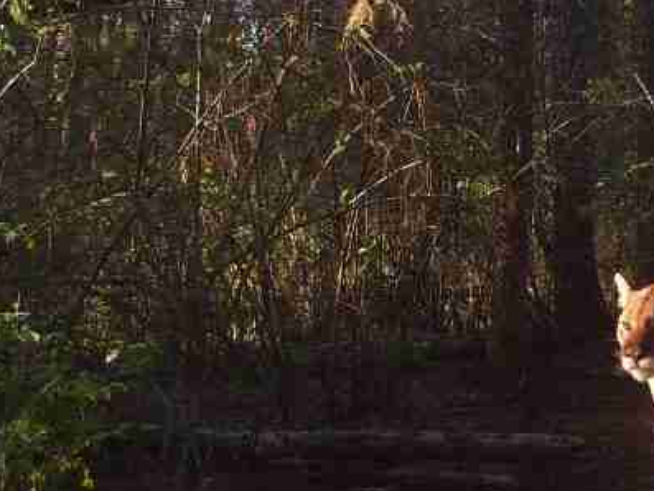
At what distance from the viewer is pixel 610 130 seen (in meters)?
9.51

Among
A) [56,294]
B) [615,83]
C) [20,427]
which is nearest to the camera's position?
[20,427]

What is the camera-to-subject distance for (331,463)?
8.55 meters

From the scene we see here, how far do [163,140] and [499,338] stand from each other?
3366mm

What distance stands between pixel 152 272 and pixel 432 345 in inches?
124

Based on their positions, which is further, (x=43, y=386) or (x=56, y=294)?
(x=56, y=294)

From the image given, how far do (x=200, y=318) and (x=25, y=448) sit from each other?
6.63ft

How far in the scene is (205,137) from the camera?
7675mm

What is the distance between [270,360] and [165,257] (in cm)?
126

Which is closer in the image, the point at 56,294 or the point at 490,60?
the point at 56,294

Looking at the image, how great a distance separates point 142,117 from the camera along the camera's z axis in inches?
289

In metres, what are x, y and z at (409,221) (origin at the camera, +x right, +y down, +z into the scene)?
(0.52, -0.15, 8.63)

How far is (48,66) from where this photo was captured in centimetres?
769

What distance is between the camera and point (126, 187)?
7.45 m

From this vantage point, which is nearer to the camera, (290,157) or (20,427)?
(20,427)

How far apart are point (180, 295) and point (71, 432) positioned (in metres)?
1.76

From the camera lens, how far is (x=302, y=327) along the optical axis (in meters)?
8.83

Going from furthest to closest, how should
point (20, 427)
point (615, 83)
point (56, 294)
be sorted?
point (615, 83)
point (56, 294)
point (20, 427)

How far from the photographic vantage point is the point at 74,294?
7.42 metres

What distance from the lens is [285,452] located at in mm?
8391

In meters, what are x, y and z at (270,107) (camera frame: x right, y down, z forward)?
(-0.31, -0.76, 7.68)

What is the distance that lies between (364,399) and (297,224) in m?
1.67

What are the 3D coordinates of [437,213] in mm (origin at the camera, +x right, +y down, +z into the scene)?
(705, -205, 8777)
